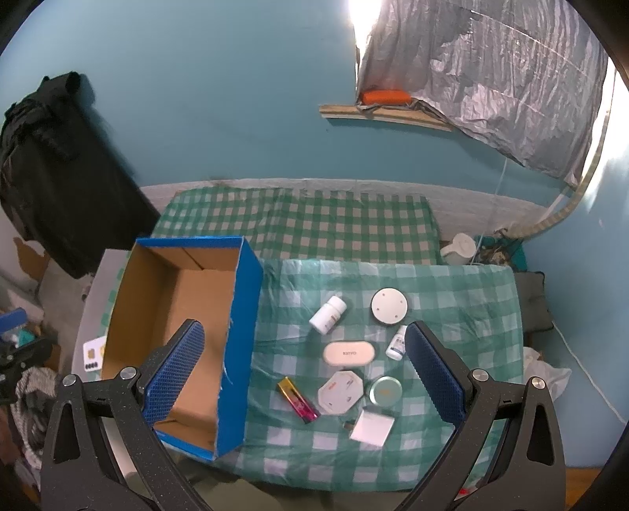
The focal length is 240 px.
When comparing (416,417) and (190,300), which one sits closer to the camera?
(416,417)

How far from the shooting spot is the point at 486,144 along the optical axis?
1.953 feet

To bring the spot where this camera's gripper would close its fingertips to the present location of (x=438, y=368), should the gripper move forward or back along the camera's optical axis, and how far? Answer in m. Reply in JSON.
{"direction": "back", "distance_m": 0.055}

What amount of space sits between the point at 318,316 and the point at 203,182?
927 millimetres

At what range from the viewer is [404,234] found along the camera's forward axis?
0.82 meters

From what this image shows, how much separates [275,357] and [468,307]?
1.118 feet

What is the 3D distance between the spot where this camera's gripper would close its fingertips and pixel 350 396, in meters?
0.24

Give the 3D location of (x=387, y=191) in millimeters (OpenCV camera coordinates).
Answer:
(330, -249, 897)

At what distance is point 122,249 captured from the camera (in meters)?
1.02

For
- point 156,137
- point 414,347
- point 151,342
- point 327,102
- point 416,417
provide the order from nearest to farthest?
point 414,347 < point 416,417 < point 151,342 < point 327,102 < point 156,137

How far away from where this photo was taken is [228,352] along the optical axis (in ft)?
0.88

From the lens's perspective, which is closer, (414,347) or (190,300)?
(414,347)

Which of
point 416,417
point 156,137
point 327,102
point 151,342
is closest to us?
point 416,417

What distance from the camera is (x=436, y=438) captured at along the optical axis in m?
0.25

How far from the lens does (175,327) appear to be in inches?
15.49

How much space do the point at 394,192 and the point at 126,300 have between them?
3.051 feet

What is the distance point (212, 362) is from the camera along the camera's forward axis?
14.03 inches

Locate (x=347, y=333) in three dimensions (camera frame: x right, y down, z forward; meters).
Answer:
(0.068, 0.125, 0.362)

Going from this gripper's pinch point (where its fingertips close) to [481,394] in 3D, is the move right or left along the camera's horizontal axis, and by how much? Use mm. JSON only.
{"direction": "right", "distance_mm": 56}

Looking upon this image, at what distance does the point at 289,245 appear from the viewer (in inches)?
33.14

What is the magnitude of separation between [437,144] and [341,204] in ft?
1.40

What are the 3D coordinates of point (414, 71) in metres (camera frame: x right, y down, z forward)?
(0.330, -0.549, 0.517)

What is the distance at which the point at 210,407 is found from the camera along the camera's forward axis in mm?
317

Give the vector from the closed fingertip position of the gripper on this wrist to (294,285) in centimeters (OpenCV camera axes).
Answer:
(-1.8, 1.6, 28.3)

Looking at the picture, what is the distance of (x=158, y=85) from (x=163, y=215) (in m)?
0.61

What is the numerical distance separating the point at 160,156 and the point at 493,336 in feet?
4.16

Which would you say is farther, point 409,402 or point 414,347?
point 409,402
